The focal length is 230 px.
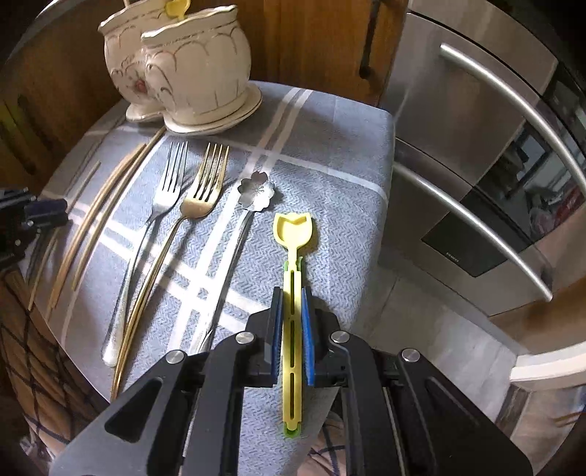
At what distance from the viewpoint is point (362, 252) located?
0.14 metres

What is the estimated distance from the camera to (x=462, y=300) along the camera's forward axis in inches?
20.77

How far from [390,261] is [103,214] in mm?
674

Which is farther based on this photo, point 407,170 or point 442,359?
point 442,359

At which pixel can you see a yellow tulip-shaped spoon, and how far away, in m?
[293,234], 0.144 m

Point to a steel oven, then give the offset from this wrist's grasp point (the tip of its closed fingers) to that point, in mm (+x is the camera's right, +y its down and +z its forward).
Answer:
(476,164), offset (286, -153, 117)

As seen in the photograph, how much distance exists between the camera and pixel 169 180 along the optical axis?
166mm

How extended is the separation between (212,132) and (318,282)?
0.15m

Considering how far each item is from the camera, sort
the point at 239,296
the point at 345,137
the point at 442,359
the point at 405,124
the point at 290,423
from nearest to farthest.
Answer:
the point at 290,423 < the point at 239,296 < the point at 345,137 < the point at 405,124 < the point at 442,359

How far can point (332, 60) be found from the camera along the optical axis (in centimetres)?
25.8

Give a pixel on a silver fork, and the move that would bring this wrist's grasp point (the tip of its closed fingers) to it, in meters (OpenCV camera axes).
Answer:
(164, 197), offset (-0.102, -0.070, 0.030)

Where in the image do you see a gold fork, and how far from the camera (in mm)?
(199, 197), 158 mm

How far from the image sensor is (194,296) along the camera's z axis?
12.8 cm

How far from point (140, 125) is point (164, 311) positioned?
231mm

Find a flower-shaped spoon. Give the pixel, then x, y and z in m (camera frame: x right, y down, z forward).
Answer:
(256, 190), at (-0.024, -0.035, 0.156)

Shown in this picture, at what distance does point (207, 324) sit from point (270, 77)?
41.6 cm

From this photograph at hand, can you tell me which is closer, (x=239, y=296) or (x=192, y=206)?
(x=239, y=296)

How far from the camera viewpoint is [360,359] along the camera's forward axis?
6.3 cm

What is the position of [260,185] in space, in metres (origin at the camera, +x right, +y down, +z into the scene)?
(-0.021, -0.039, 0.156)

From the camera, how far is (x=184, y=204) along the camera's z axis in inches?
6.09

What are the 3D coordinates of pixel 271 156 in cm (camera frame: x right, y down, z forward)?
(-1.6, -6.9, 17.7)

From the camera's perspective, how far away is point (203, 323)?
121 millimetres
